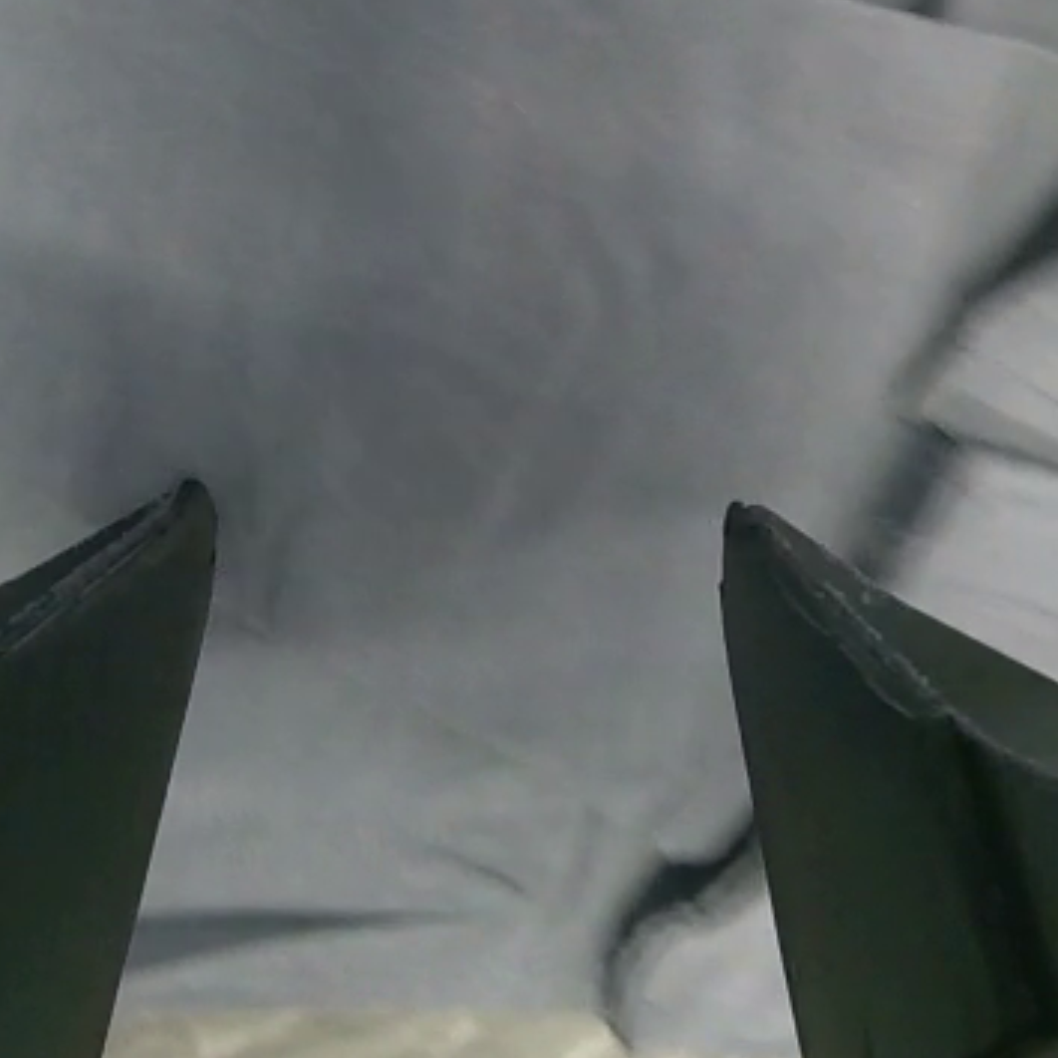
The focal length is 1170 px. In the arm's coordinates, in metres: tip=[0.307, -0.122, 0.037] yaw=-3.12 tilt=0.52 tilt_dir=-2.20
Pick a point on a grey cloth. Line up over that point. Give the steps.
Grey cloth: pixel (366, 94)
Where the gripper would land: (412, 429)
Offset right in the picture ≈ -0.005 m
Offset up in the picture ≈ 0.049 m
Picture right, in the arm's axes = (cos(yaw), sin(yaw)) = (cos(-3.12), sin(-3.12)) = (-1.000, -0.022)
Picture up, in the arm's axes = (-sin(yaw), cos(yaw)) = (0.022, -1.000)
Move = offset right × picture right + offset up × picture up = -0.005 × (-1.000, -0.022) + 0.049 × (0.022, -1.000) = (0.006, -0.049) m
New position = tip + move = (0.307, -0.122) + (0.006, -0.049) = (0.313, -0.171) m
Distance to move = √(0.006² + (-0.049)²) = 0.049 m
Lined up to begin with (within 0.02 m)? 0.049 ≥ 0.02, so no
